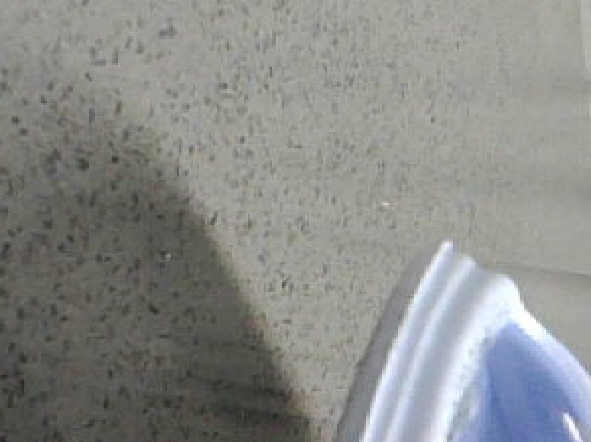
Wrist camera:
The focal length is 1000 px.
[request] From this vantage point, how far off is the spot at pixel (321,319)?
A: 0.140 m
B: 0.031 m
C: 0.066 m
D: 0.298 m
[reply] D
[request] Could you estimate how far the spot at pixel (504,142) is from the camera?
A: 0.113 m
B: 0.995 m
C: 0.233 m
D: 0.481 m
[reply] D
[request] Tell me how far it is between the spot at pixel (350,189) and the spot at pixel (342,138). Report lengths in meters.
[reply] 0.017 m.
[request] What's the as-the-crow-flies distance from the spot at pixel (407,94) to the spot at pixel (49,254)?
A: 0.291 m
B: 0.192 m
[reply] B
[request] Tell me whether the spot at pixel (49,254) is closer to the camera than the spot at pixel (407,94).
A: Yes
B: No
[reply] A
